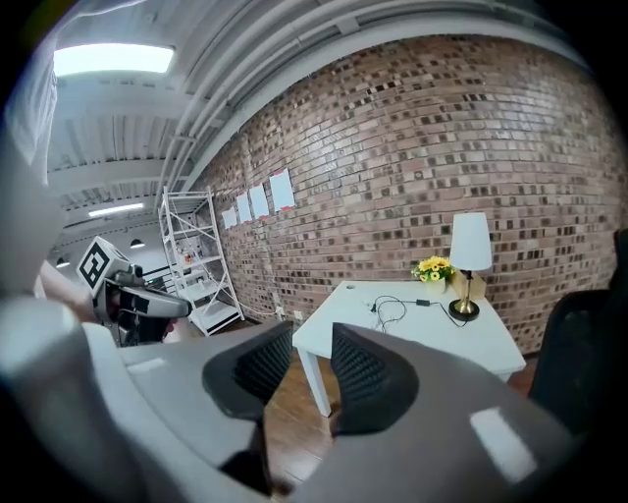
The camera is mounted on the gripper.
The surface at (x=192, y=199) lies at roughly 160 centimetres from the camera.
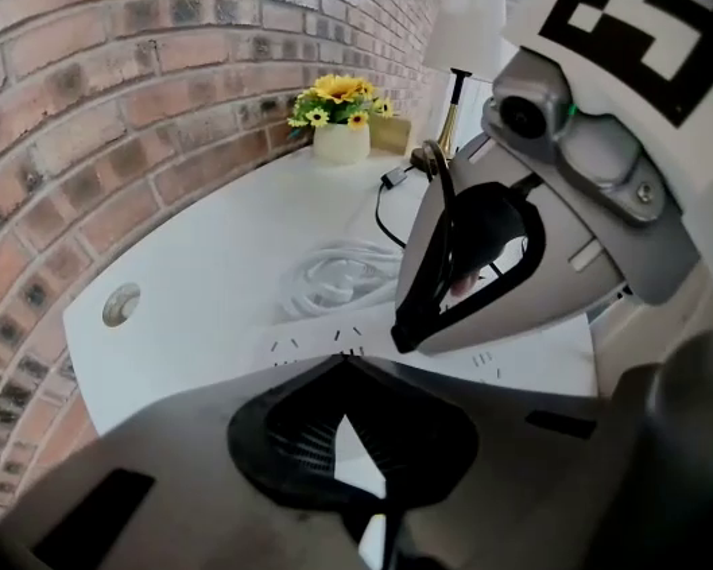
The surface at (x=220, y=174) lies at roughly 28 centimetres from the camera.
